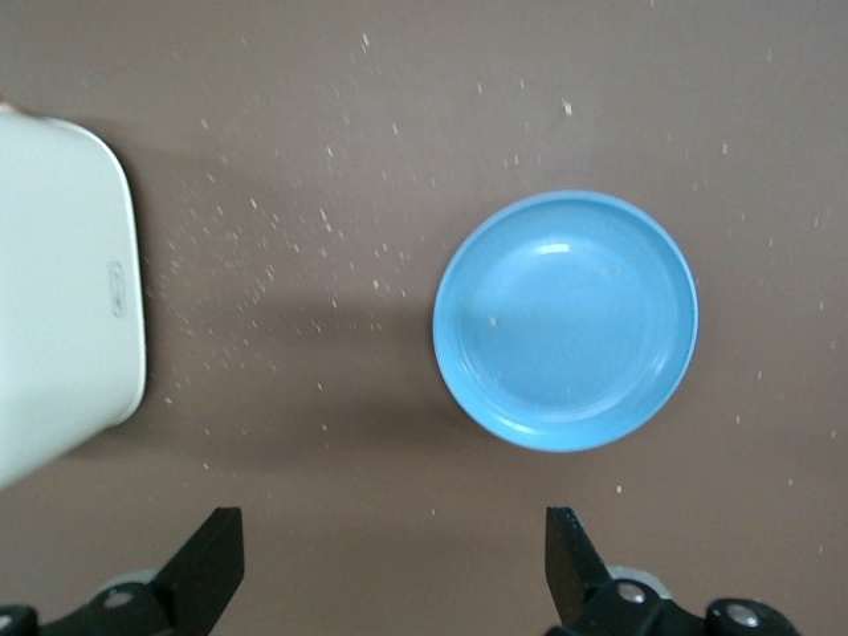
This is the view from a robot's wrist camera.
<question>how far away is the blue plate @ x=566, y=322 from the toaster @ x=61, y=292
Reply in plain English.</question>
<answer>34.3 centimeters</answer>
